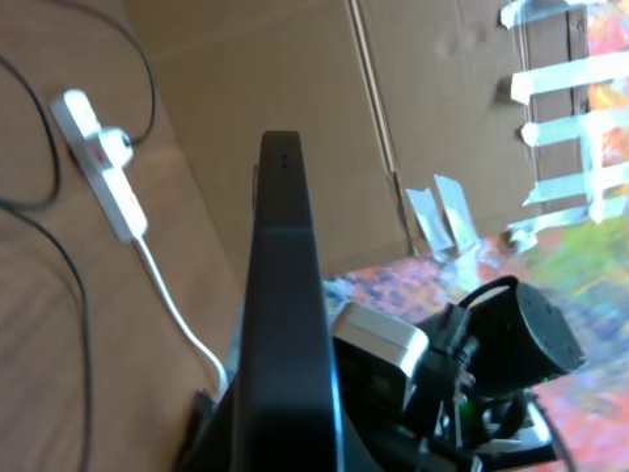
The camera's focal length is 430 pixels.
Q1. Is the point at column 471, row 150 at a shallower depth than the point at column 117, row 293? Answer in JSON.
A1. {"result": false}

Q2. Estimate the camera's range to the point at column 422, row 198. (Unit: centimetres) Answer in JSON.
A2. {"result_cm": 99.6}

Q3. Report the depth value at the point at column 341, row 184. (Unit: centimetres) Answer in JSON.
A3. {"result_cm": 98.0}

